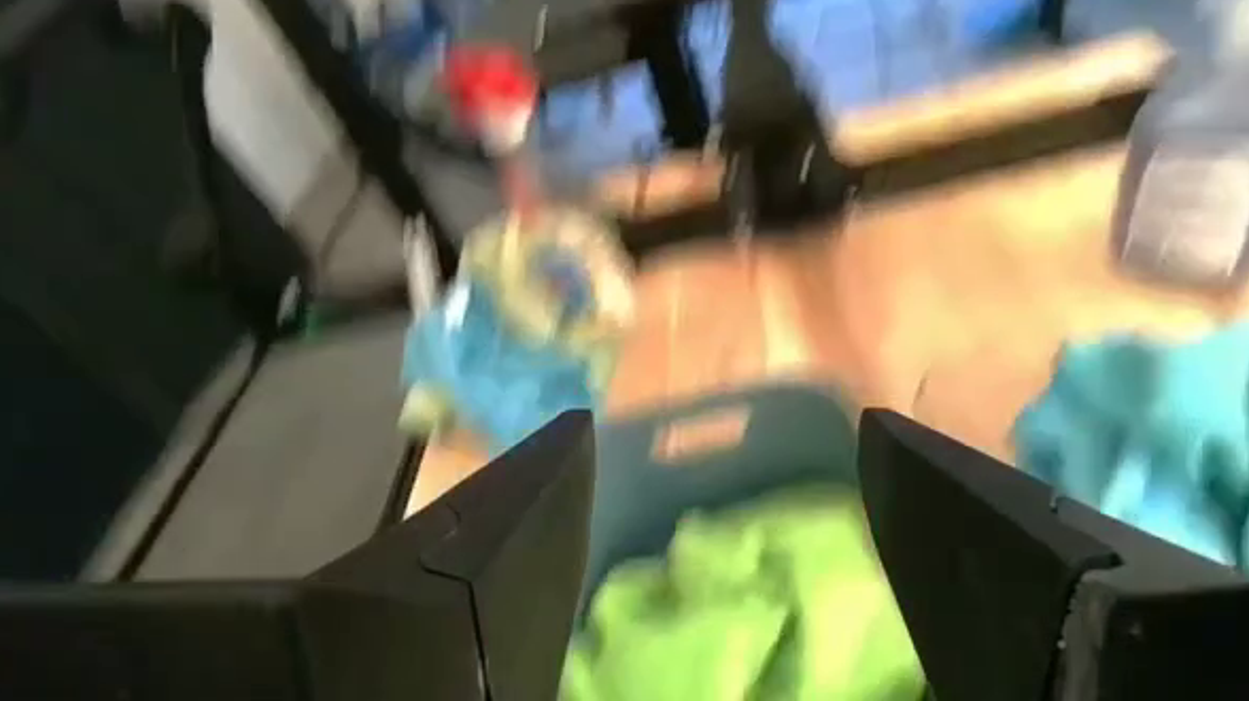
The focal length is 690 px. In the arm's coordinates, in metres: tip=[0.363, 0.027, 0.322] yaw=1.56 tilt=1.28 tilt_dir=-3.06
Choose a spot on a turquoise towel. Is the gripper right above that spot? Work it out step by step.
Turquoise towel: pixel (1179, 434)
Spot straight below the gripper: below the picture
Offset right in the picture ≈ 0.162 m
Offset up in the picture ≈ 0.130 m
Picture right, in the arm's axes = (cos(yaw), sin(yaw)) = (cos(1.56), sin(1.56)) = (0.011, 1.000)
Picture up, in the arm's axes = (-sin(yaw), cos(yaw)) = (-1.000, 0.011)
Move = offset right × picture right + offset up × picture up = 0.162 × (0.011, 1.000) + 0.130 × (-1.000, 0.011) = (-0.128, 0.163) m
Goal = tip + move = (0.363, 0.027) + (-0.128, 0.163) = (0.235, 0.190) m
Length of the move = √((-0.128)² + 0.163²) = 0.207 m
Lined up (within 0.02 m)? 0.207 ≥ 0.02, so no
